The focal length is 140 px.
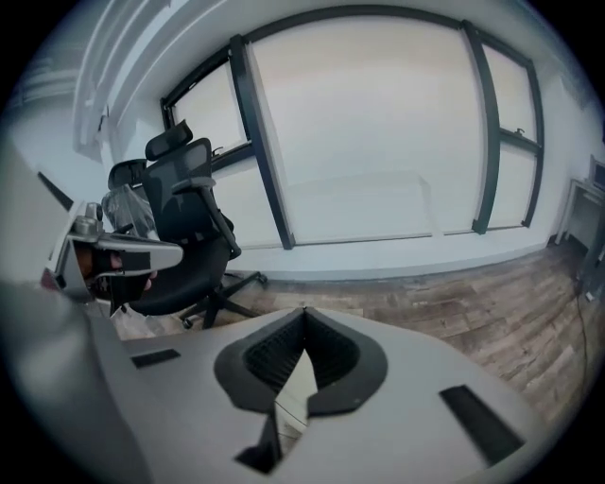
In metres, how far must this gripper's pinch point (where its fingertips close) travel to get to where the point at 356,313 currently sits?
0.71

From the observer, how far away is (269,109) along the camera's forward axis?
0.75 metres

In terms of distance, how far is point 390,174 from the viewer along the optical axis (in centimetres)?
80.3

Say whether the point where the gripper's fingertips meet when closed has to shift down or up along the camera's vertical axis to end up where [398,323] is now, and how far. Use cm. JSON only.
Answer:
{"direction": "down", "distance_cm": 35.4}

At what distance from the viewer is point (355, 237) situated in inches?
42.27

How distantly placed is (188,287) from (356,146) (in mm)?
1101

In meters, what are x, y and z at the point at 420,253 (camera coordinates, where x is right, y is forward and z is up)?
(0.768, 0.783, -0.101)

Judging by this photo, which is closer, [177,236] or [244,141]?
[177,236]

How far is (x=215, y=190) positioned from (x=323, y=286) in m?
1.21

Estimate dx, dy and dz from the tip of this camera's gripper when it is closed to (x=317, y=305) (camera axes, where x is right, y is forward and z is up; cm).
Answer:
(8.4, 65.1, -32.7)

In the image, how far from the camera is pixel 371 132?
709 millimetres

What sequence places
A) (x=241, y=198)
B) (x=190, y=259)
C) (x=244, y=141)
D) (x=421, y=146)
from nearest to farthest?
(x=190, y=259), (x=421, y=146), (x=244, y=141), (x=241, y=198)

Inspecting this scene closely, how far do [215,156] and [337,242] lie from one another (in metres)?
1.21

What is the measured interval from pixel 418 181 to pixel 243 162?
1252 millimetres

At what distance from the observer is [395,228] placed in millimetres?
968

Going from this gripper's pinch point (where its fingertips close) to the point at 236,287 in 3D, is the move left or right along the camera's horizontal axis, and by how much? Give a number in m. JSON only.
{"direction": "left", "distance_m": 0.415}

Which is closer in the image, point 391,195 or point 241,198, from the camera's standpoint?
point 391,195

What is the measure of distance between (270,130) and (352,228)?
0.91 m

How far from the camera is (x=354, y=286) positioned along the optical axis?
809 millimetres

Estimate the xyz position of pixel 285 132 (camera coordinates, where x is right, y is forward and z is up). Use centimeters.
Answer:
(-11.6, 81.9, 70.3)

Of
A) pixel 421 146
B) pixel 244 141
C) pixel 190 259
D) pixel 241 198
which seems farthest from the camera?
pixel 241 198

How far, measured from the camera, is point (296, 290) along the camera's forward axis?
88.8 cm

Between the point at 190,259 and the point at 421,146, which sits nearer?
the point at 190,259

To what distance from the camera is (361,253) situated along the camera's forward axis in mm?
934

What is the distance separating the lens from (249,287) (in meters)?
0.99

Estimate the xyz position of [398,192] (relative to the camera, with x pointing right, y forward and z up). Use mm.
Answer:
(648, 844, 315)

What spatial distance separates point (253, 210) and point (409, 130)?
49.83 inches
